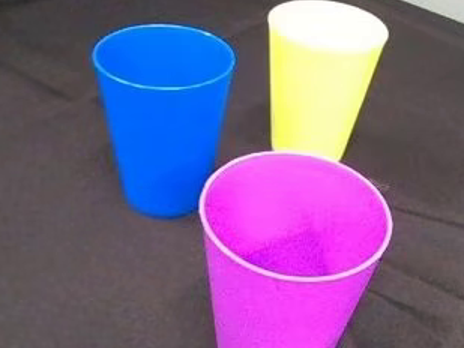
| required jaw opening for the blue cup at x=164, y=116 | 5.4 centimetres |
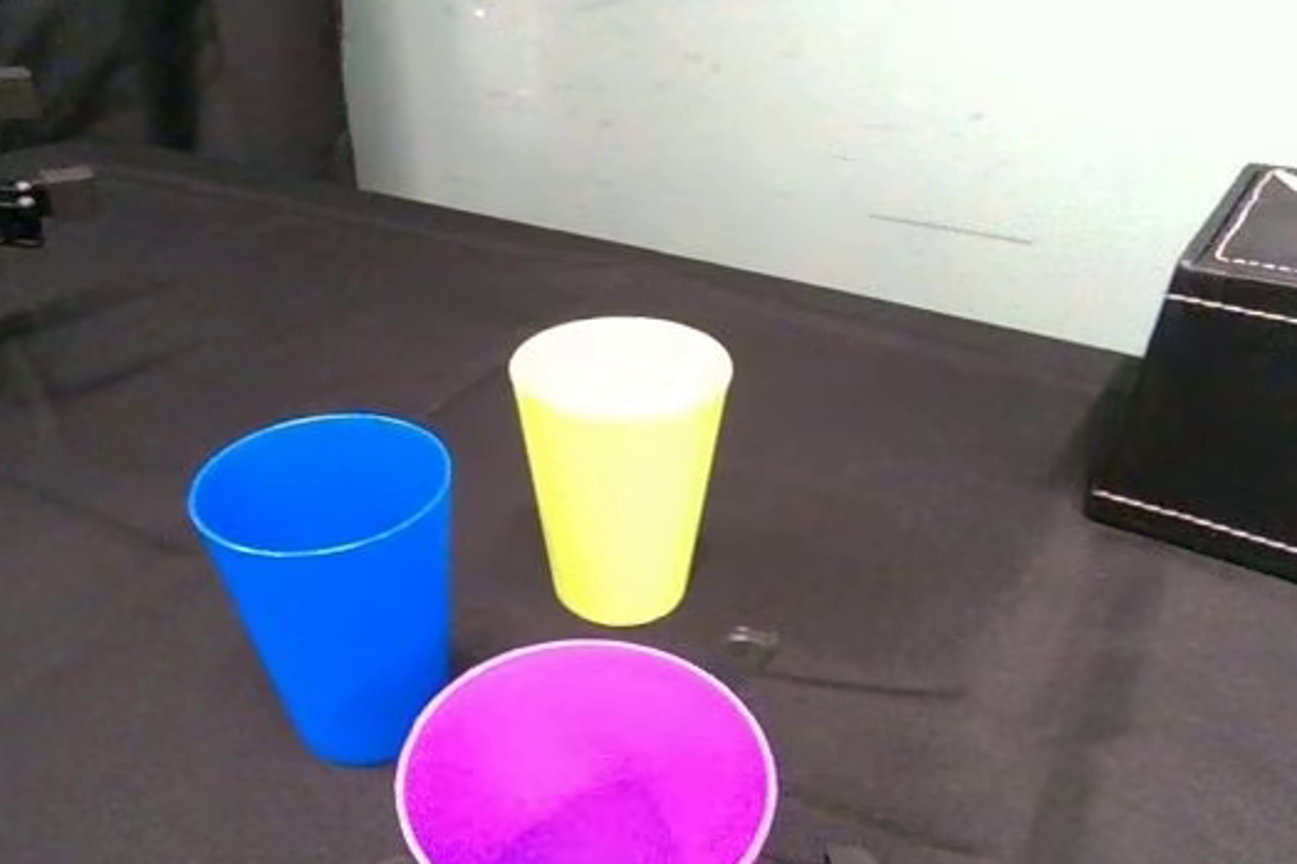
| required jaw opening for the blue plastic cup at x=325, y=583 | 5.5 centimetres |
